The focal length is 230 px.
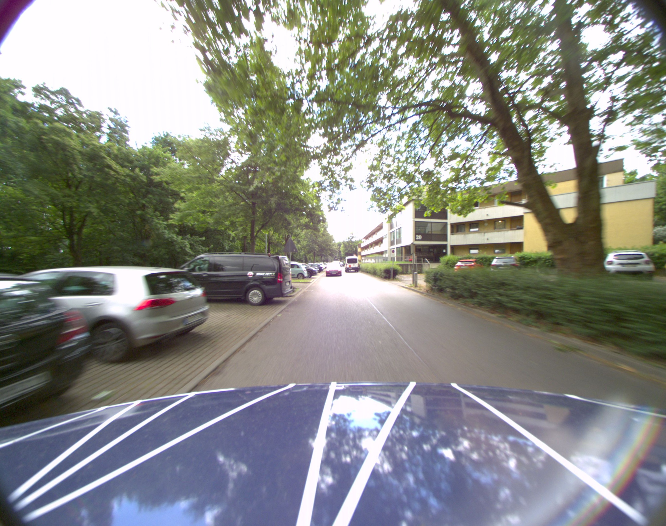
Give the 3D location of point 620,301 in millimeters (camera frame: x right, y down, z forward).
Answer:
(4258, 538, 3480)

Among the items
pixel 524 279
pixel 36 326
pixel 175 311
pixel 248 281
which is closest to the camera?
pixel 36 326

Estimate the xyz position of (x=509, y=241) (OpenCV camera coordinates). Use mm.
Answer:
(18630, -2566, 24876)

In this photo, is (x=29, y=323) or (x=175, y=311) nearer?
(x=29, y=323)

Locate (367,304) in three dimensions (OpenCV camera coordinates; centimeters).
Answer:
(129, 153, 914)

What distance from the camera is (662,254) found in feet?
50.0

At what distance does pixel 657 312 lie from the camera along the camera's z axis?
2991mm

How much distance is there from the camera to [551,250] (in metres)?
6.02

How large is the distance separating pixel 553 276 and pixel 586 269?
61.3 inches

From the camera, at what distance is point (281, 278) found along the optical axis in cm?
843

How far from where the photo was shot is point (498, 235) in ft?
83.8

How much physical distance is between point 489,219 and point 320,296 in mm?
25227

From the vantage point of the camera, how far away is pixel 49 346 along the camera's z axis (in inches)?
93.8

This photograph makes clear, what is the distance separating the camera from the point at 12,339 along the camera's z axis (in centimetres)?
207

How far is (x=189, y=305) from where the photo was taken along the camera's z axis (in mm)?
4377

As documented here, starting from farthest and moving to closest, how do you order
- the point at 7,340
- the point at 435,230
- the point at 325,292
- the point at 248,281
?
the point at 435,230
the point at 325,292
the point at 248,281
the point at 7,340

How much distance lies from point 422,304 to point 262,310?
5823mm

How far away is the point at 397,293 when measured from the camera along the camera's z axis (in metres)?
11.9

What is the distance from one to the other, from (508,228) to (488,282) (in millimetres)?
25349

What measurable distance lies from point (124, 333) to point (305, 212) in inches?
352

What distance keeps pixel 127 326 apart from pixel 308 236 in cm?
4098

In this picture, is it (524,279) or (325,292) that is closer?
(524,279)

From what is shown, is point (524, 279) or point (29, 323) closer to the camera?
point (29, 323)
